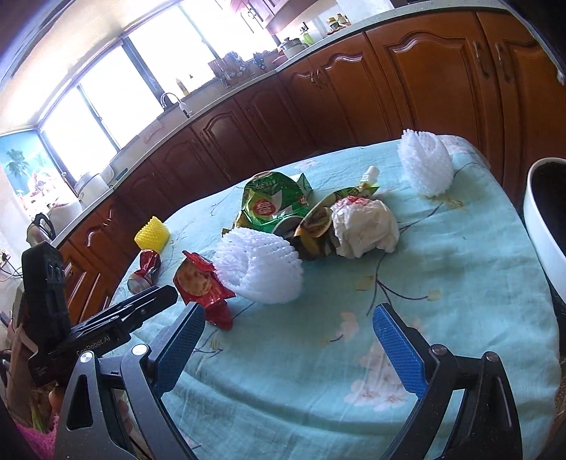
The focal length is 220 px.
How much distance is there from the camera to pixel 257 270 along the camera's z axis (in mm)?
158

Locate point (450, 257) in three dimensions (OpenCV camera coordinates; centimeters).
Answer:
(13.2, 1.1, 14.0)

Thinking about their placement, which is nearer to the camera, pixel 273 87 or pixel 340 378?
pixel 340 378

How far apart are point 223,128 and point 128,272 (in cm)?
115.5

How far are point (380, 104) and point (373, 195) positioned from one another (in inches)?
31.22

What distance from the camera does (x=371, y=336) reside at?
0.449 ft

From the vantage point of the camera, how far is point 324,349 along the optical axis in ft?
0.488

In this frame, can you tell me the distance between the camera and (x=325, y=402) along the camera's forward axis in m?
0.114

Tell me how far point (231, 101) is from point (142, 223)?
107.0cm

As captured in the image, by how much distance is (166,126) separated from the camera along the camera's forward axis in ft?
4.825

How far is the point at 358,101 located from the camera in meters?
0.834

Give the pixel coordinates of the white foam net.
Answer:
(261,265)

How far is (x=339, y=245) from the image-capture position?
0.185 m

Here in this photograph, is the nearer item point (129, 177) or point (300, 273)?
point (300, 273)

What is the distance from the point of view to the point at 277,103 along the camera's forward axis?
131.0 centimetres

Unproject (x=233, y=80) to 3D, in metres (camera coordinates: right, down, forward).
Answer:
(-0.457, -1.362, 1.396)

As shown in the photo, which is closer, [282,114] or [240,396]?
[240,396]

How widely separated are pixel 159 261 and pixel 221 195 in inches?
8.70
